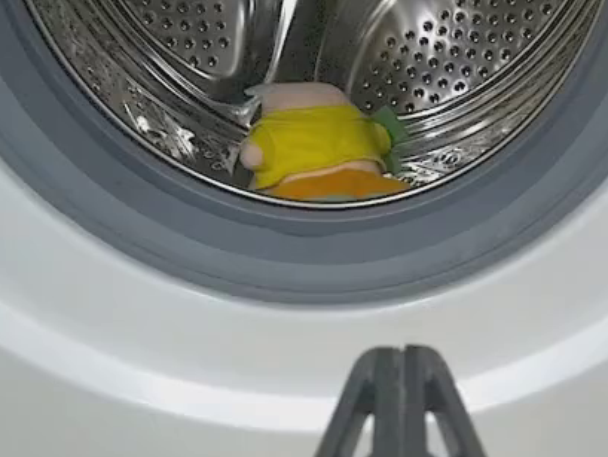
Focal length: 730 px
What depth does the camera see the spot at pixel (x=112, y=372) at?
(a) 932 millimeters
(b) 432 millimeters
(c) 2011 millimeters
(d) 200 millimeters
(b)
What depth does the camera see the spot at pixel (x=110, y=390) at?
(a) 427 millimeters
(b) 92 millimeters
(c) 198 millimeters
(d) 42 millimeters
(a)
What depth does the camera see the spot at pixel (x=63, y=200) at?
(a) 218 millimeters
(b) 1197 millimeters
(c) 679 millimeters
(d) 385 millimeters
(d)
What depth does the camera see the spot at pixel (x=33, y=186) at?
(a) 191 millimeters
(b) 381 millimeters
(b)
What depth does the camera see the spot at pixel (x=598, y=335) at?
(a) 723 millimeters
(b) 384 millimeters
(b)
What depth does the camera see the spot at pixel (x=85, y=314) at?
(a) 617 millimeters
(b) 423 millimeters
(b)
